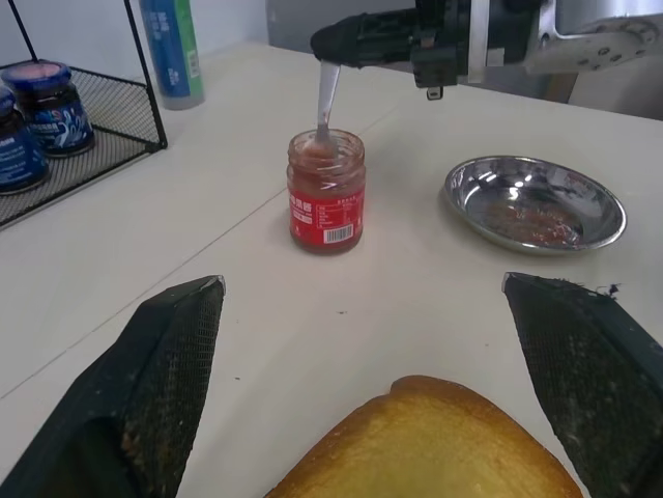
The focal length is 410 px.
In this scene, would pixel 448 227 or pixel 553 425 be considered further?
pixel 448 227

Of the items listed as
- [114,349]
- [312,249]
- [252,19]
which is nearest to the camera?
[114,349]

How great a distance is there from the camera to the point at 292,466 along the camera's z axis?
193 mm

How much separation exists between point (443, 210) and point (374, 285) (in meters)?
0.11

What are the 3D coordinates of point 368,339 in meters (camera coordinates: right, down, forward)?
(0.023, 0.053, 0.250)

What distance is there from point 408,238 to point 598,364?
263 mm

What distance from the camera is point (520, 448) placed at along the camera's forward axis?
179 millimetres

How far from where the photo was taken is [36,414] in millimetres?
212

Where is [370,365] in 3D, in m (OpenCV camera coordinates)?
(0.023, 0.065, 0.236)

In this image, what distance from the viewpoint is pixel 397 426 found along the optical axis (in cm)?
18.7

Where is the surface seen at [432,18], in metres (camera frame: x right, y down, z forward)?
(0.060, -0.138, 0.241)

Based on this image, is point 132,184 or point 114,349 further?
point 132,184

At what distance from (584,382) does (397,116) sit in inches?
19.22

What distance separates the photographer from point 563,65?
0.795 feet

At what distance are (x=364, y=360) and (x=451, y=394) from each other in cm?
5.5

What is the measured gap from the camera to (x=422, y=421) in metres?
0.19

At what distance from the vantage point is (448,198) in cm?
33.2

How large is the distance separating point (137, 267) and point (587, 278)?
325 millimetres

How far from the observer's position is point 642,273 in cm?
29.6

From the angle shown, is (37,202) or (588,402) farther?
(37,202)

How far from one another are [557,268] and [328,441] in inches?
8.50

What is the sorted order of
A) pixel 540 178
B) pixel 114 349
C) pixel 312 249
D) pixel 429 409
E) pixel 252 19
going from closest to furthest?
pixel 114 349
pixel 429 409
pixel 312 249
pixel 540 178
pixel 252 19

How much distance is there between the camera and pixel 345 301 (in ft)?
0.90
